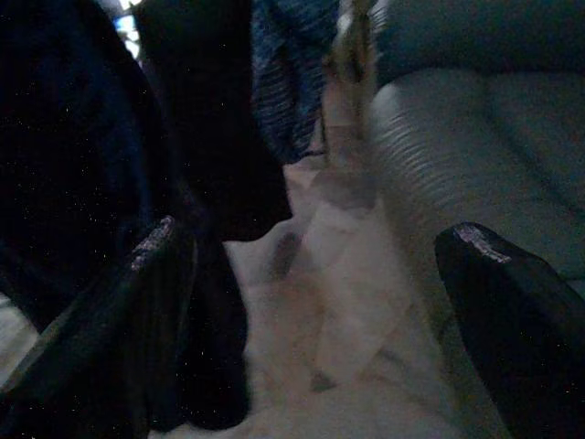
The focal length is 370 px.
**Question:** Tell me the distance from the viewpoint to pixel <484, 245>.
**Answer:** 8.1 centimetres

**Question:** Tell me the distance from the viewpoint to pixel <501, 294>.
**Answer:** 7.1 centimetres

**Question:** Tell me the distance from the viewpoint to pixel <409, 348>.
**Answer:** 81.5 centimetres

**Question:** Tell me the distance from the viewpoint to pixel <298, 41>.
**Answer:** 64.6 centimetres

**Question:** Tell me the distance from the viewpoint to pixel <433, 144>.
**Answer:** 59.8 centimetres

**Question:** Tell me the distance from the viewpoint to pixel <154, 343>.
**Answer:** 7.2 centimetres

